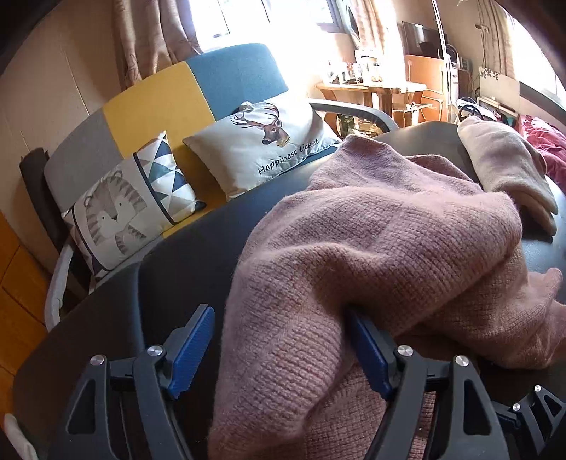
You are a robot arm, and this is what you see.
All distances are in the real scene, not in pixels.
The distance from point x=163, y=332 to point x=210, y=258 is 10.5 centimetres.
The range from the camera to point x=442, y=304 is 8.3 centimetres.
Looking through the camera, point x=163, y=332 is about 20.5 centimetres away.
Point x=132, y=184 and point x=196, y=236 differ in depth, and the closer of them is point x=196, y=236.
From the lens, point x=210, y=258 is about 25.9 centimetres away.
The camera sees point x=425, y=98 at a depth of 122.5 centimetres.
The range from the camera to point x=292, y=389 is 6.8 centimetres.
